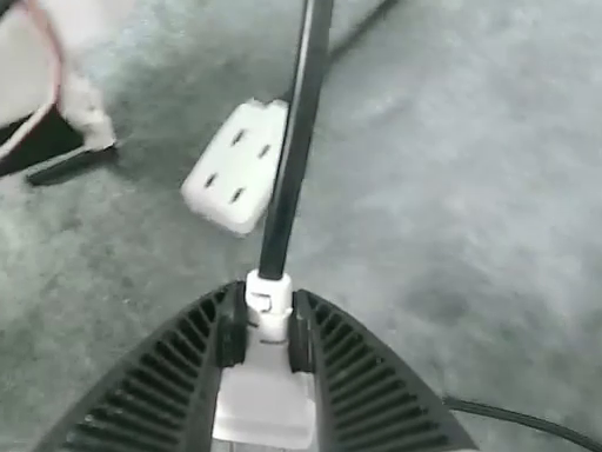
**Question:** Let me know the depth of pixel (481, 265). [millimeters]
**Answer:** 216 millimeters

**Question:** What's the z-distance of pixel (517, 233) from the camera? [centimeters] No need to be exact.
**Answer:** 22 centimeters

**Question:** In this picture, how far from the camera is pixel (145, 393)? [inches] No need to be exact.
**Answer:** 4 inches

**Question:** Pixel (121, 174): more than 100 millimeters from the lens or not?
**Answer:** yes

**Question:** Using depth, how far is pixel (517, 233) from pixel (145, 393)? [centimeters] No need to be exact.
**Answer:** 17 centimeters

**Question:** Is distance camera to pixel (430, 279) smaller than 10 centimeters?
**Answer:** no

